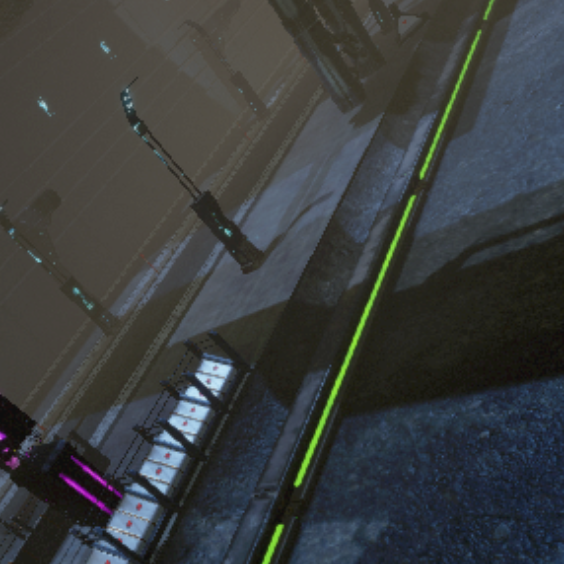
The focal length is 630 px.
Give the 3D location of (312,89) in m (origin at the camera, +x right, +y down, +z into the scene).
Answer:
(1.31, -8.48, 31.38)

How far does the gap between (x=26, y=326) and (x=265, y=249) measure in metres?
12.4

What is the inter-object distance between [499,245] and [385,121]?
8946 millimetres

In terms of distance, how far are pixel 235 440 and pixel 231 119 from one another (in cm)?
3009

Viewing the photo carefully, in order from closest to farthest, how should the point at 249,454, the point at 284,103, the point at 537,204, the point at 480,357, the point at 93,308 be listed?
the point at 480,357 < the point at 249,454 < the point at 537,204 < the point at 93,308 < the point at 284,103

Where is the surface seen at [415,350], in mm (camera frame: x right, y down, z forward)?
(2586, 1410, 12450)

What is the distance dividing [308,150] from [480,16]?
23.6ft

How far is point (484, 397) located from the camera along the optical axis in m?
10.2

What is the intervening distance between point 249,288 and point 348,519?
28.4ft

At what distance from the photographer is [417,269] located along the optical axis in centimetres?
1484

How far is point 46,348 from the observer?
26.3m

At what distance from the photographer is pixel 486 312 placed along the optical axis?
1197cm

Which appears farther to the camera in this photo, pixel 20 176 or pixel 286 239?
pixel 20 176

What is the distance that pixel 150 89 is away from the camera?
116 ft

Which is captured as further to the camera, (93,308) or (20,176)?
(20,176)

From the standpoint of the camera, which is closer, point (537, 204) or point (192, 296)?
point (537, 204)

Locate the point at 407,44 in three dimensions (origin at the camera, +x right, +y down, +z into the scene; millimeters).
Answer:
(4581, -8502, 25883)

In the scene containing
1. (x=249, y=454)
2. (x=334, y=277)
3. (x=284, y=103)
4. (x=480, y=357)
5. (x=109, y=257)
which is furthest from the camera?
(x=284, y=103)

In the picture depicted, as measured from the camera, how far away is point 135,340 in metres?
20.9

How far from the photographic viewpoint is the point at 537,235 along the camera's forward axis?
12.9 meters

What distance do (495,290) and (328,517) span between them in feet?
17.6

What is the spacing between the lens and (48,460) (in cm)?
1099

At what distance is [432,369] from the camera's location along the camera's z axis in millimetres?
11624
